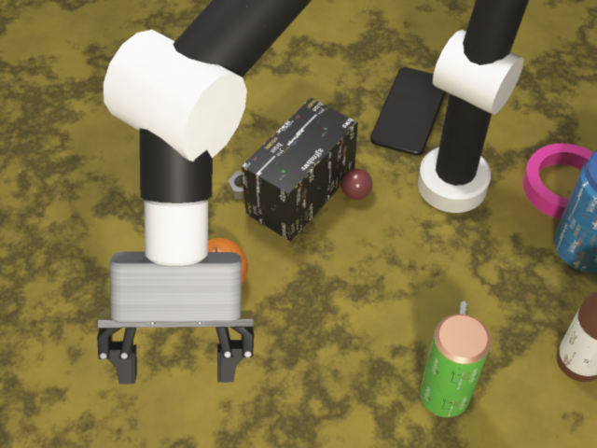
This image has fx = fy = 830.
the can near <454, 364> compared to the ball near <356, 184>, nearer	the can
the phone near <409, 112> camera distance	112.1 cm
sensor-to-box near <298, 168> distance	95.4 cm
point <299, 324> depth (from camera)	94.2 cm
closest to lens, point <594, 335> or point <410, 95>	point <594, 335>
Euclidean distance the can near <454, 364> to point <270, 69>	57.3 cm
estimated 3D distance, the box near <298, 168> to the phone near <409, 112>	24.1 cm
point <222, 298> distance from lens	59.5 cm
